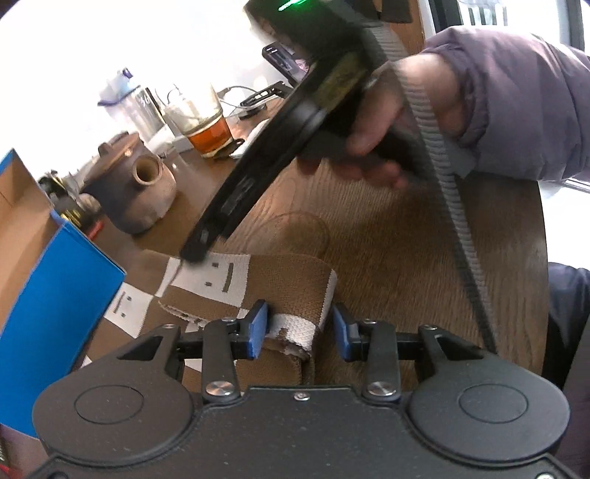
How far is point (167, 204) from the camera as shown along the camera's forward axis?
336mm

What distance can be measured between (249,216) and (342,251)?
0.11 meters

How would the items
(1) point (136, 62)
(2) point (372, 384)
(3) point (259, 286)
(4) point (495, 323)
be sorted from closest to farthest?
(2) point (372, 384) → (4) point (495, 323) → (3) point (259, 286) → (1) point (136, 62)

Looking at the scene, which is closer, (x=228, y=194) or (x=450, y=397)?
(x=450, y=397)

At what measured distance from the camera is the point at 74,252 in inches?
8.81

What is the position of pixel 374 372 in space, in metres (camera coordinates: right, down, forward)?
(0.020, 0.035, 0.067)

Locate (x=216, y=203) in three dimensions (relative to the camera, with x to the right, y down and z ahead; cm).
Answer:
(-4.2, -2.0, 13.2)

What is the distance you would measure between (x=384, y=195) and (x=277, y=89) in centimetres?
28.2

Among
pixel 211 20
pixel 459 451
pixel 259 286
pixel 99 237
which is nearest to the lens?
pixel 459 451

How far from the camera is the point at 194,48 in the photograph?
0.63 m

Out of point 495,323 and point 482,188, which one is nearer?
point 495,323

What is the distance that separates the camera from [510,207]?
0.540ft

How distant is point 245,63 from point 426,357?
1004 millimetres

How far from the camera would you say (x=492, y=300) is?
0.13 meters

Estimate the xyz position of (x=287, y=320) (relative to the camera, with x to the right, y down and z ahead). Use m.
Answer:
(-0.007, 0.042, 0.145)

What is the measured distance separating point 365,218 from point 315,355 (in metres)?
0.11

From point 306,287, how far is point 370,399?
0.10 meters

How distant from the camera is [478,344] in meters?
0.12

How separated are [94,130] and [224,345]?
685 millimetres

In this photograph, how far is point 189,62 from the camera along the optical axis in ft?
2.08

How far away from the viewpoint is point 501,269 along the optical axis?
141 millimetres

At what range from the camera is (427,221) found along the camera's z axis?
7.35 inches

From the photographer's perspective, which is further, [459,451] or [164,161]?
[164,161]
